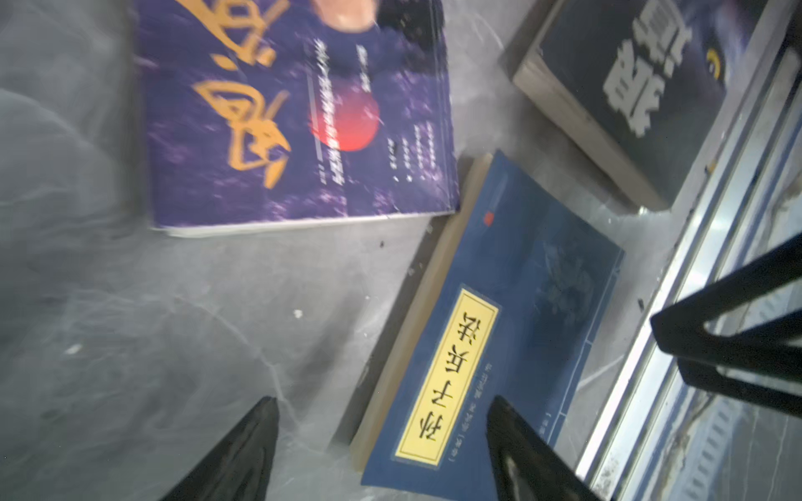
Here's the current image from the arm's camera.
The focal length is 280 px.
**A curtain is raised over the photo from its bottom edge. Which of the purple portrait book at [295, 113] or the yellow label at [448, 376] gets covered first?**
The yellow label.

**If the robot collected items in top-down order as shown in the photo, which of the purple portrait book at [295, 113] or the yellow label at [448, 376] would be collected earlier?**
The purple portrait book.

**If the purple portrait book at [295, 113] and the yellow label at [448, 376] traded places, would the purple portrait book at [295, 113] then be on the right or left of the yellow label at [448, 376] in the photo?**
Right.

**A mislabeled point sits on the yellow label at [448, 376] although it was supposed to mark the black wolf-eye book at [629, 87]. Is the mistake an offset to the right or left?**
Left.

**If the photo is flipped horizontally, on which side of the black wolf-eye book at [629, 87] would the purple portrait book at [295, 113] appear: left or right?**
Right.

